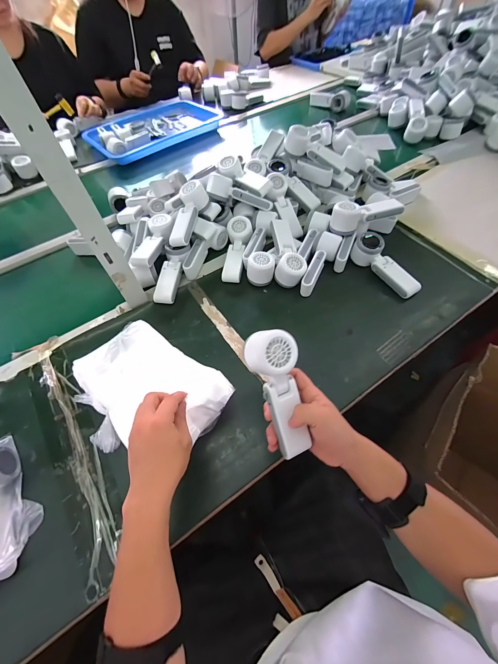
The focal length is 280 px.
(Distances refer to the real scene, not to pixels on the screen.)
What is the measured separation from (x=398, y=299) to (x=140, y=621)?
635 millimetres

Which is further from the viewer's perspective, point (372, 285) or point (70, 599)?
point (372, 285)

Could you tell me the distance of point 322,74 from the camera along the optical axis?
4.370 ft

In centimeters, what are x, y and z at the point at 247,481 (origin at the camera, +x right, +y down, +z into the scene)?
(-0.3, 22.5, 41.8)

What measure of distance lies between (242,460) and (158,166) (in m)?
1.10

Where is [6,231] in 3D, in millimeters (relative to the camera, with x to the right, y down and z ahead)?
(-1662, -691, 1905)

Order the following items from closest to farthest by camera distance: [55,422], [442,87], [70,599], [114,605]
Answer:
[114,605] → [70,599] → [55,422] → [442,87]

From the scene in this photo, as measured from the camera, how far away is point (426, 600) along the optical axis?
464 mm

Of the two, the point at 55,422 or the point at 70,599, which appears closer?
the point at 70,599

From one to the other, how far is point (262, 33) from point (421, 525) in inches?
81.32

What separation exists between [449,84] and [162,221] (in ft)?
3.21

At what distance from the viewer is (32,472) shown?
0.44m

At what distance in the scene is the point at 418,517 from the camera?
1.079ft

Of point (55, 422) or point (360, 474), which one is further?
point (55, 422)

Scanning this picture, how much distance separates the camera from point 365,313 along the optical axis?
569mm

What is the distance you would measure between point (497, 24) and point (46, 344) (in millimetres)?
1663

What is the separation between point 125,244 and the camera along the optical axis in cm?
66.8

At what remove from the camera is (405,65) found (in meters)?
1.07

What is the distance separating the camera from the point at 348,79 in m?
1.23

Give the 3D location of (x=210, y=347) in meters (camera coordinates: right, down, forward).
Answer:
(-0.075, 0.029, 0.540)

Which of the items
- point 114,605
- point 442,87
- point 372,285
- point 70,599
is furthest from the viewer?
point 442,87

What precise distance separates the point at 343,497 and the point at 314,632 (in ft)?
0.62

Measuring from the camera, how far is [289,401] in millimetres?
360
